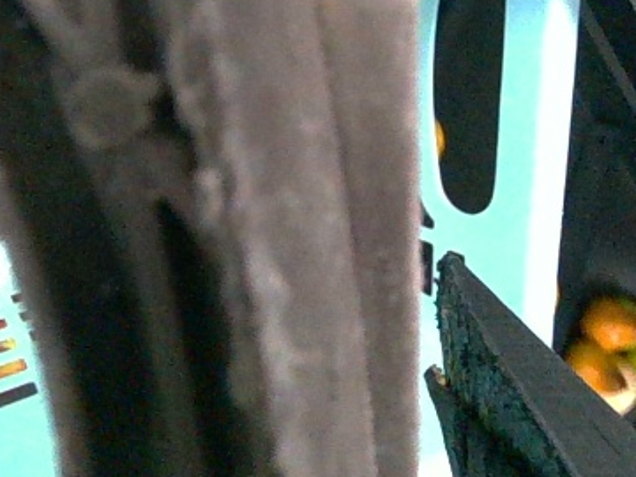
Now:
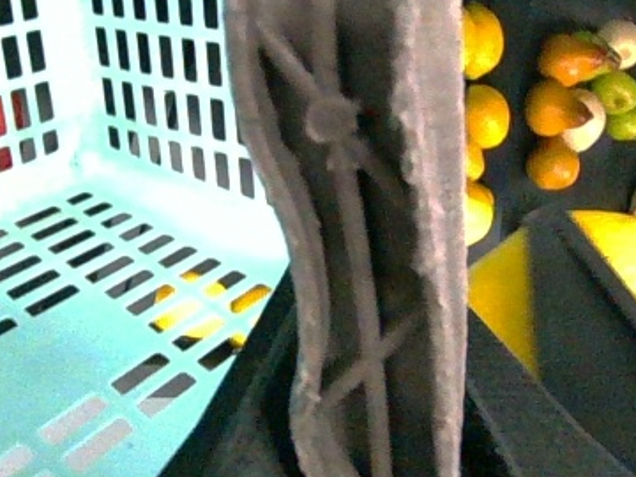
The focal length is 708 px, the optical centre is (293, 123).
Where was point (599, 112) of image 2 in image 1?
[633, 383]
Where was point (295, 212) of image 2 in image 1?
moved
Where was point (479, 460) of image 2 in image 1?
on the gripper
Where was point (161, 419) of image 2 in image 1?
out of view
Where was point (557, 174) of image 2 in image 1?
hidden
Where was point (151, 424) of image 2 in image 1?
out of view
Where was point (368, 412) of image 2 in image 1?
moved
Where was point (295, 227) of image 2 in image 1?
moved
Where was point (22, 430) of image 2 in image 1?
out of view
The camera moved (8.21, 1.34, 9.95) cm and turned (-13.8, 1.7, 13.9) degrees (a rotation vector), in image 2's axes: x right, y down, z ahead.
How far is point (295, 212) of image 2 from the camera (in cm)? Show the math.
Same point in image 1: it moved, so can't triangulate
Depth ≈ 7.0 cm
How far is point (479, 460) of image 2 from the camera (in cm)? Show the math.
Same point in image 1: it moves with the camera, so can't triangulate
Depth ≈ 6.8 cm
